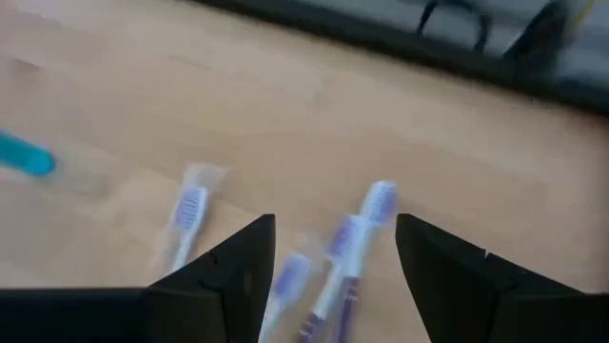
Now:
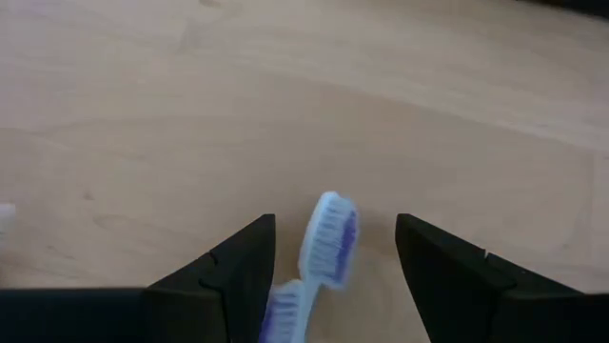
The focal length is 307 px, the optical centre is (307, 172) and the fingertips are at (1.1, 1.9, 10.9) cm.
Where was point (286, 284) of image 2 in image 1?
[356, 216]
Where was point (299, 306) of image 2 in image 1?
[358, 237]
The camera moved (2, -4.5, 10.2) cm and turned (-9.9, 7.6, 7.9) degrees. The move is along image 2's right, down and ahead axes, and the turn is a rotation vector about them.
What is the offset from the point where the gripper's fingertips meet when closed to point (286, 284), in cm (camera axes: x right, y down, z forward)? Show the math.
Match in image 1: (356, 216)
Lens distortion: small
With the camera's turn undone = (356, 216) rotated by (9.9, -7.6, -7.9) degrees = (316, 158)
Shift in y = 158 - 284 = -126 px
Pixels from centre = 158 - 172 = -14 px
Depth = (focal length * move down - pixels from centre * move ahead) / shift = (307 * (-4.5) - (-14) * 10.2) / (-126) = (-1381.5 - (-142.8)) / (-126) = -1238.7 / (-126) = 9.8 cm
Right of the camera = (x - centre x) * depth / focal length = (286 - 307) * 9.8 / 307 = -0.7 cm
Down from the camera = (y - centre y) * depth / focal length = (284 - 172) * 9.8 / 307 = 3.6 cm
Offset = (right, down, depth) - fingertips = (-0.7, 3.6, 9.8) - (1.1, 1.9, 10.9) = (-1.8, 1.7, -1.1) cm
Is that point where the fingertips would close? maybe
